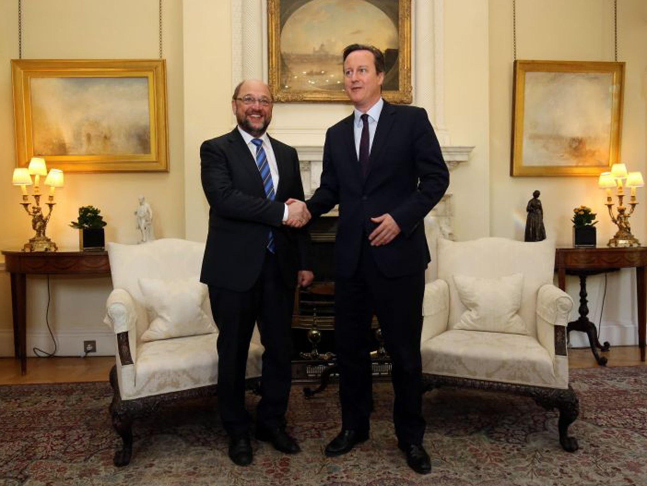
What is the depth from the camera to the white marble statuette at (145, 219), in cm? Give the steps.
Opposite edges: (142, 196), (145, 242)
Physical size parallel to the image plane ≈ 37.5 cm
Size in the image = √((145 − 142)² + (242 − 196)²) = 46 px
Focal length ≈ 550 px
Distance = focal length × physical size ÷ size in the image = 550 × 37.5 ÷ 46 = 448.4 cm
